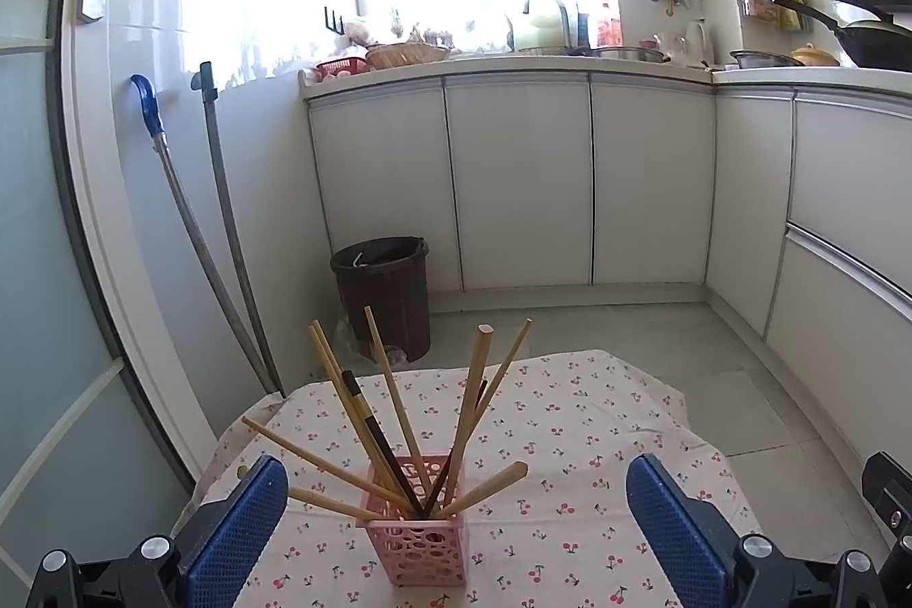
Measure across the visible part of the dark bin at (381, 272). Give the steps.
Real span ≈ 22.3 cm
Edge pixels: (342, 300), (427, 298)
Span in the image = √((427 − 342)² + (300 − 298)²) = 85 px
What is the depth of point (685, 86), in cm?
92.1
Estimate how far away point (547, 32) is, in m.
1.213
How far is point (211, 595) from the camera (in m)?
0.062
